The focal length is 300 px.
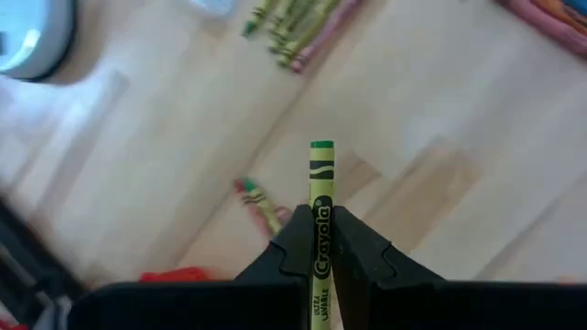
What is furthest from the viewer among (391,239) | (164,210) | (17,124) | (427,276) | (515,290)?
(17,124)

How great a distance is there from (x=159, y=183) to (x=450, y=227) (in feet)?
0.82

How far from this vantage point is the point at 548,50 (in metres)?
0.20

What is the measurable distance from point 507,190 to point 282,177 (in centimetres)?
16.4

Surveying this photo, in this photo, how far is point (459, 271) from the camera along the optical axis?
21.6 cm

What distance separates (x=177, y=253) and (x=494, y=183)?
268mm

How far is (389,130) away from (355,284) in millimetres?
174

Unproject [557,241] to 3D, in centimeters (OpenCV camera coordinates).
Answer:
(17.9, 5.2, 19.9)

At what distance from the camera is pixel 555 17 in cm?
18.9

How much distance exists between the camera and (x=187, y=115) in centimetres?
26.8

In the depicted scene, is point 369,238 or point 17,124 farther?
point 17,124

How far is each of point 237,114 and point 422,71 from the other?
5.85 inches

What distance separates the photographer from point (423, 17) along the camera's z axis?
21.4 cm

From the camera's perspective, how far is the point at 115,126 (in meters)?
0.29

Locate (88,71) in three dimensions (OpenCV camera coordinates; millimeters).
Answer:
(-203, -93, 295)

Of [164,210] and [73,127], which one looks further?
[73,127]

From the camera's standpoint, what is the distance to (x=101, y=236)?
30.0 centimetres

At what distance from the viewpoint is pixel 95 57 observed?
29.2 cm

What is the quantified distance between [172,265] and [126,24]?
0.23 meters

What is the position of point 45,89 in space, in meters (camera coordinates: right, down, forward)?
(-0.258, -0.078, 0.310)

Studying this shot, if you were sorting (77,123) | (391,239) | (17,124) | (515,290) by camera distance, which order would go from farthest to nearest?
(17,124) > (77,123) > (391,239) > (515,290)

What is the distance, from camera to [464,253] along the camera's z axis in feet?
0.70

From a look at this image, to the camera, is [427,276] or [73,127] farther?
[73,127]
